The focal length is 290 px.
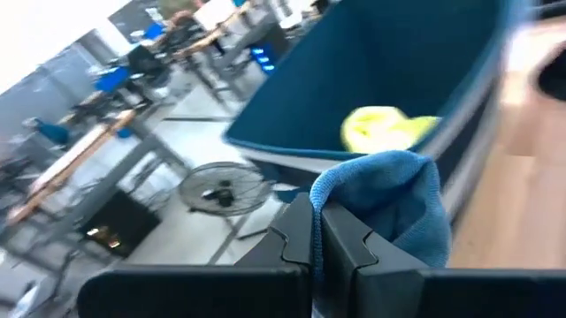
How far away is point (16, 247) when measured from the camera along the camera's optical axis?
1.974 meters

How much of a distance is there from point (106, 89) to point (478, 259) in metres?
2.756

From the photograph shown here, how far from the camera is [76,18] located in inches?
115.30

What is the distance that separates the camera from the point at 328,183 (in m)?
0.097

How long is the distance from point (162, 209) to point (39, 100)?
1750mm

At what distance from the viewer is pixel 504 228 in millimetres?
392

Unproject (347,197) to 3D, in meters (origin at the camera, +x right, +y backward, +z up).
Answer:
(0.023, -0.105, -0.013)

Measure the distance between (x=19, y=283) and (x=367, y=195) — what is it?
2.972 metres

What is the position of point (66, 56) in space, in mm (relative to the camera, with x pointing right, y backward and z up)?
(-2226, -2884, 1067)

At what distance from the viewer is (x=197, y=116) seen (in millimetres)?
3308

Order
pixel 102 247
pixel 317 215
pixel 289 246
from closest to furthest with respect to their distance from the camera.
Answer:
pixel 289 246, pixel 317 215, pixel 102 247

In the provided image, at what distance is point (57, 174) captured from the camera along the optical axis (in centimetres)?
170.4

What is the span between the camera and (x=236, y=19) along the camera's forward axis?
2.804 metres

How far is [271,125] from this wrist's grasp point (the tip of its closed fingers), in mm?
330

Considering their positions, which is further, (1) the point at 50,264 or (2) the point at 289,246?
(1) the point at 50,264

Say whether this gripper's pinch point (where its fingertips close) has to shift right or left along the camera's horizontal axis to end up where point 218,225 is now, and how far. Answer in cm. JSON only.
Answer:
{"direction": "left", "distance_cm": 46.9}

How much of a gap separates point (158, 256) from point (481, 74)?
2.196 meters

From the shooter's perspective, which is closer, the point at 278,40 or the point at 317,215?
the point at 317,215

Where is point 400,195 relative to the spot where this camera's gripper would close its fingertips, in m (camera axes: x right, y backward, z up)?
(0.034, -0.001, 0.006)

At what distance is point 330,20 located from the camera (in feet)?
1.599

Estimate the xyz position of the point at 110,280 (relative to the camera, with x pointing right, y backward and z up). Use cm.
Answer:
(-2.1, -3.4, -1.4)

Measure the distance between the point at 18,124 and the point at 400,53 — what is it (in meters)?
3.576

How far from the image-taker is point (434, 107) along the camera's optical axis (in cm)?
52.0

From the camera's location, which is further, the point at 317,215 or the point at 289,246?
the point at 317,215

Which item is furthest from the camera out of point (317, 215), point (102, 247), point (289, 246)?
point (102, 247)

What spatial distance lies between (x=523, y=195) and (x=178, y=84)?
3827mm

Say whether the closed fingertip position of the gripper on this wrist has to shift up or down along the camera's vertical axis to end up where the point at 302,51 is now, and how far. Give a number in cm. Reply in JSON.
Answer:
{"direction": "up", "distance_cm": 19.7}
